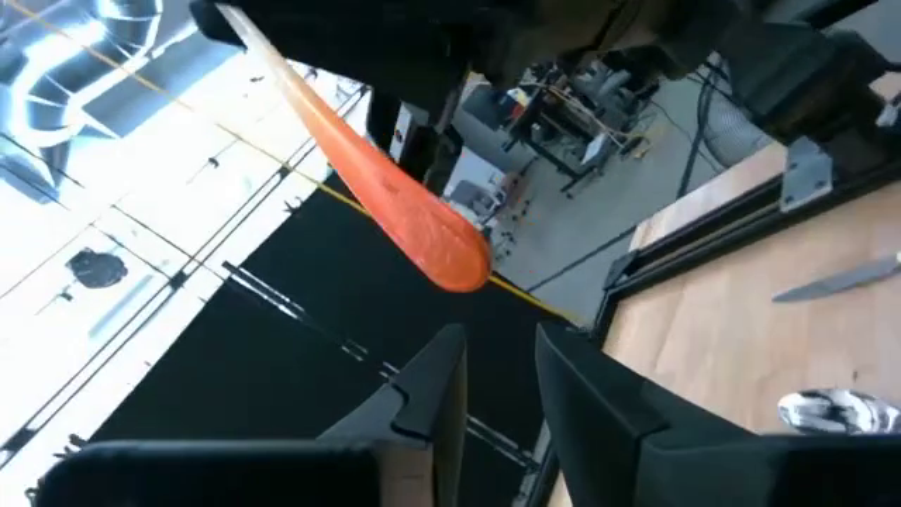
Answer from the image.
Is the gripper to the left of the knife located at column 880, row 268 in the image? yep
How far must you still advance to be level with the knife located at column 880, row 268? I need it in m. 0.243 meters
